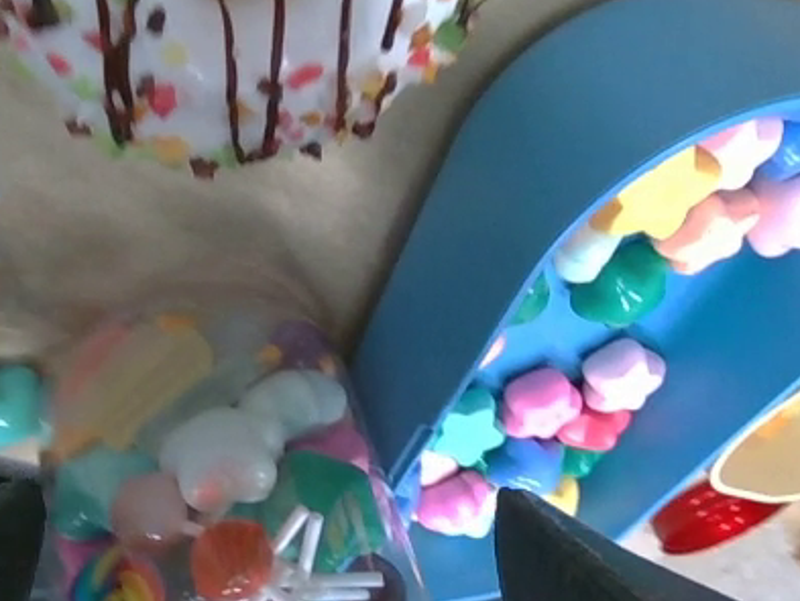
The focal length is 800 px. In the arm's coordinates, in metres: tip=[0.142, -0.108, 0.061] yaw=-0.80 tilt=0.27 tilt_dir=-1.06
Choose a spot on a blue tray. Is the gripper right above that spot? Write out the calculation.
Blue tray: pixel (658, 66)
Going straight down, the gripper lands at: (264, 498)
Offset right in the picture ≈ 0.073 m
Offset up in the picture ≈ 0.063 m
Picture right, in the arm's axes = (cos(yaw), sin(yaw)) = (cos(-0.80), sin(-0.80)) = (0.697, -0.717)
Picture up, in the arm's axes = (-sin(yaw), cos(yaw)) = (0.717, 0.697)
Move = offset right · picture right + offset up · picture up = 0.073 · (0.697, -0.717) + 0.063 · (0.717, 0.697) = (0.096, -0.008) m
New position = tip + move = (0.142, -0.108) + (0.096, -0.008) = (0.238, -0.116) m
Distance to move = √(0.096² + (-0.008)²) = 0.096 m
Lined up (within 0.02 m)? 0.096 ≥ 0.02, so no
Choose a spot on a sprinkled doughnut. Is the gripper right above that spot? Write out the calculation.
Sprinkled doughnut: pixel (210, 19)
Going straight down, the gripper lands at: (264, 498)
Offset right in the picture ≈ 0.000 m
Offset up in the picture ≈ 0.082 m
Picture right, in the arm's axes = (cos(yaw), sin(yaw)) = (cos(-0.80), sin(-0.80)) = (0.697, -0.717)
Picture up, in the arm's axes = (-sin(yaw), cos(yaw)) = (0.717, 0.697)
Move = offset right · picture right + offset up · picture up = 0.000 · (0.697, -0.717) + 0.082 · (0.717, 0.697) = (0.059, 0.057) m
New position = tip + move = (0.142, -0.108) + (0.059, 0.057) = (0.201, -0.051) m
Distance to move = √(0.059² + 0.057²) = 0.082 m
Lined up (within 0.02 m)? 0.082 ≥ 0.02, so no
